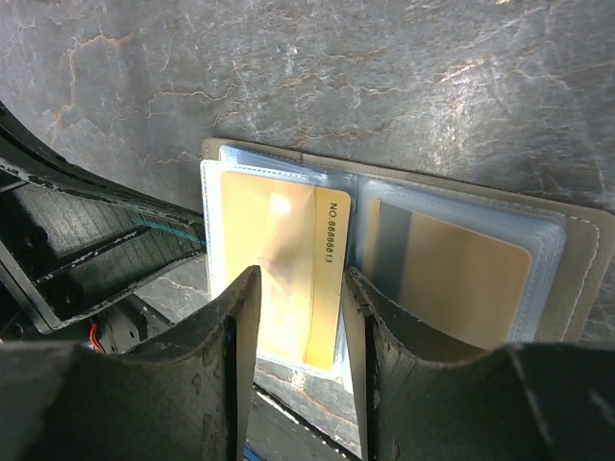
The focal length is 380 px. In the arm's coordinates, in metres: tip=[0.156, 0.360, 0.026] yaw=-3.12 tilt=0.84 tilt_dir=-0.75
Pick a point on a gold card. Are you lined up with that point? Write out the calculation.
Gold card: pixel (286, 228)
Spot straight below the gripper: (304, 274)
Offset right in the picture ≈ -0.007 m
Offset up in the picture ≈ 0.018 m
Picture right, in the arm's axes = (cos(yaw), sin(yaw)) = (cos(-3.12), sin(-3.12)) = (-1.000, -0.022)
Picture up, in the arm's axes = (-sin(yaw), cos(yaw)) = (0.022, -1.000)
Move = offset right · picture right + offset up · picture up = -0.007 · (-1.000, -0.022) + 0.018 · (0.022, -1.000) = (0.007, -0.018) m
Goal = tip + move = (0.156, 0.360) + (0.007, -0.018) = (0.163, 0.342) m
Distance to move = √(0.007² + (-0.018)²) = 0.019 m
Lined up (within 0.02 m)? 0.019 < 0.02, so yes
